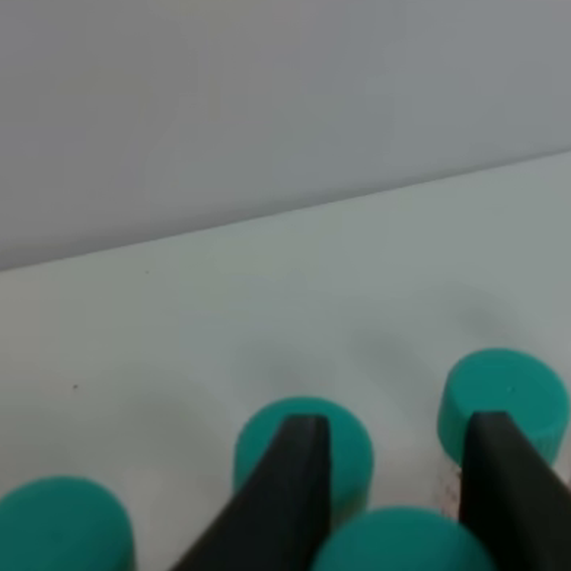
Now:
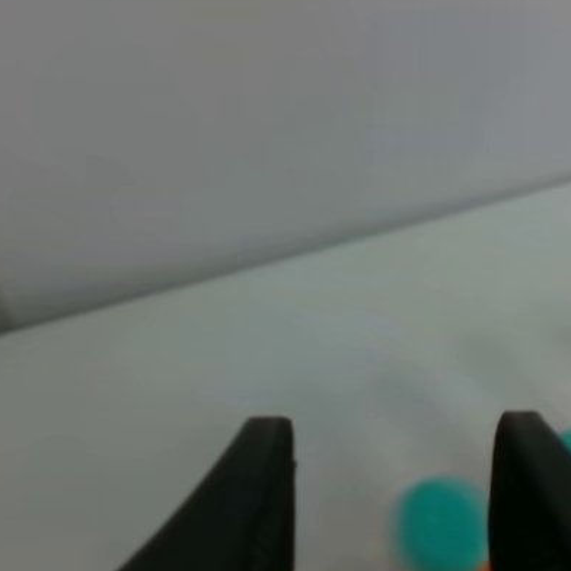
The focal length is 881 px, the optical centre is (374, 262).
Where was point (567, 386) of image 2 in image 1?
[392, 395]
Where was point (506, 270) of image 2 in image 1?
[331, 270]
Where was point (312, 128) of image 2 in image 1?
[85, 80]
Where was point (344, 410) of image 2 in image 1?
[109, 424]
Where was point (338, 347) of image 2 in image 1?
[114, 352]
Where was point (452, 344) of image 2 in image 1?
[258, 349]
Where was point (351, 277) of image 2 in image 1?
[143, 275]
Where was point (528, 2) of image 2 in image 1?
out of view
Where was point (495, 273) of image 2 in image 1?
[319, 273]
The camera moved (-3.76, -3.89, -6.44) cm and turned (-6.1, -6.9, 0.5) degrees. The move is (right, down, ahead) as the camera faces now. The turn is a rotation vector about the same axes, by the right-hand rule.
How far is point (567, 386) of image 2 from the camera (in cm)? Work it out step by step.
Match in image 1: (392, 395)
Lens distortion: small
With the camera's turn undone = (392, 395) rotated by (6.1, 6.9, -0.5) degrees = (499, 300)
Shift in y = 300 - 386 = -86 px
Pixels from centre = 300 - 262 = 38 px
Depth = (focal length · move down - pixels from centre · move ahead) / shift = (881 · (-3.89) - 38 · (-6.44)) / (-86) = (-3427.09 - (-244.72)) / (-86) = -3182.37 / (-86) = 37.0 cm
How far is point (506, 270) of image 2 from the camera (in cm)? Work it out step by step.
Match in image 1: (331, 270)
Lens distortion: small
With the camera's turn undone = (331, 270) rotated by (6.1, 6.9, -0.5) degrees = (437, 176)
Shift in y = 176 - 270 = -94 px
Pixels from centre = 176 - 262 = -86 px
Depth = (focal length · move down - pixels from centre · move ahead) / shift = (881 · (-3.89) - (-86) · (-6.44)) / (-94) = (-3427.09 - 553.84) / (-94) = -3980.93 / (-94) = 42.4 cm
